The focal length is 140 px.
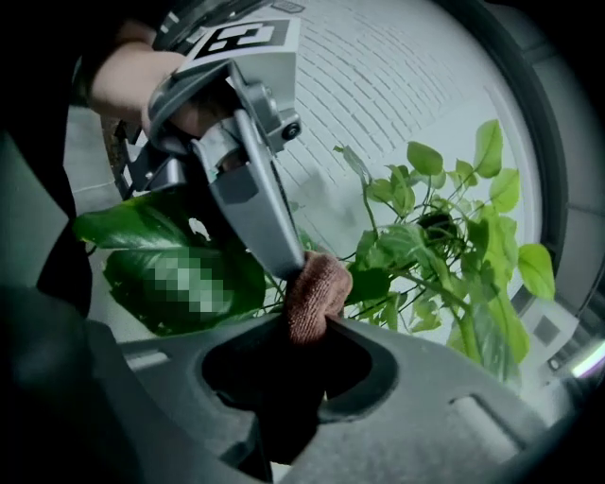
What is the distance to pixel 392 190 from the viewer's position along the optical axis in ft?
1.305

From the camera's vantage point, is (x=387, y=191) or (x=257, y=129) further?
(x=387, y=191)

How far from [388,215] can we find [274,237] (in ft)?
2.183

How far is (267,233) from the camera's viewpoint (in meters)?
0.074

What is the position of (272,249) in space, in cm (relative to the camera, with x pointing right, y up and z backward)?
(-1.7, -0.4, -8.0)

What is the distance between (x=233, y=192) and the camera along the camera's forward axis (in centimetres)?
6.0

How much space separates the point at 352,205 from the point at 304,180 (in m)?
0.234

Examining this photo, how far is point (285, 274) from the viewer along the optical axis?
93 mm

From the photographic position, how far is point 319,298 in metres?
0.085

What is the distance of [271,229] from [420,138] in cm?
82.4

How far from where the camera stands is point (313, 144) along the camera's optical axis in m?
0.536

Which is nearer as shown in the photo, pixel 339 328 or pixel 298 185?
pixel 339 328

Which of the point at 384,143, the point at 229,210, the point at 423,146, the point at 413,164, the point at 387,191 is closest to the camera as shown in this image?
the point at 229,210

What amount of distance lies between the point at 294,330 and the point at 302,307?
0.045 ft

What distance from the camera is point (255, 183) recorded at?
6.0 cm

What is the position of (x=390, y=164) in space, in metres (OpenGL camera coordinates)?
(0.381, 0.340, -0.522)

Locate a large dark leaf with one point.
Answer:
[142,254]

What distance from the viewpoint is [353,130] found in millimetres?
499
